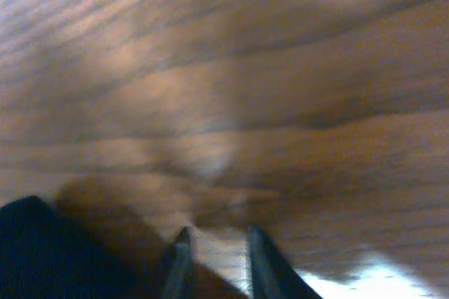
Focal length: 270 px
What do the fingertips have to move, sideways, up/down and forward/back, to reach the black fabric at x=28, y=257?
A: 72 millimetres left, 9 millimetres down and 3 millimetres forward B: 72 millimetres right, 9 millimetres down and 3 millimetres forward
A

